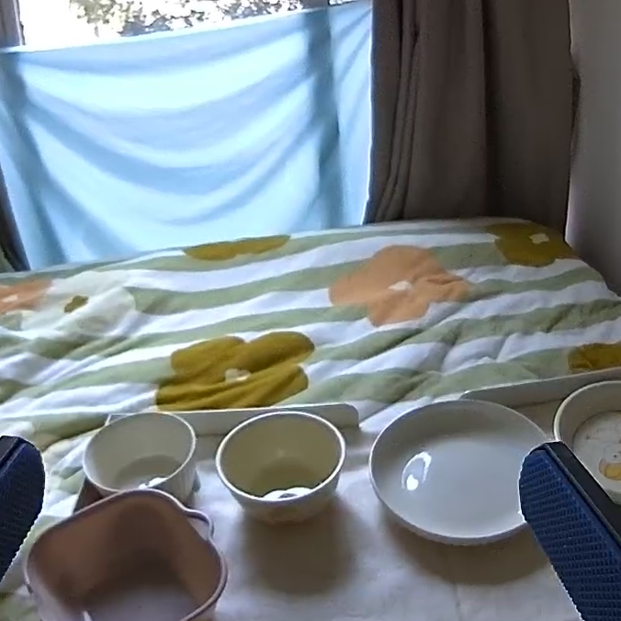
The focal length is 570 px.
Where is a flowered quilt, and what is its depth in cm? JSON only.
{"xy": [194, 327], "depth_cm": 116.7}
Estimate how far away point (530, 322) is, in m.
1.071
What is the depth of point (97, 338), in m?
1.135
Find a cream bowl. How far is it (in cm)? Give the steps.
Location: (281, 462)
Endpoints: (216, 469), (343, 464)
Span in pixels = sqrt((343 - 216)^2 + (469 - 464)^2) = 127 px
Actual span: about 12.3 cm
Depth = focal length * actual span / span in pixels = 570 * 12.3 / 127 = 55.2 cm
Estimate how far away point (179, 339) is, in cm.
113.3
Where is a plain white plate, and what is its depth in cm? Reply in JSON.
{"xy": [456, 480], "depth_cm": 53.1}
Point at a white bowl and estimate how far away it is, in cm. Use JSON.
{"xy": [141, 453], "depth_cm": 57.2}
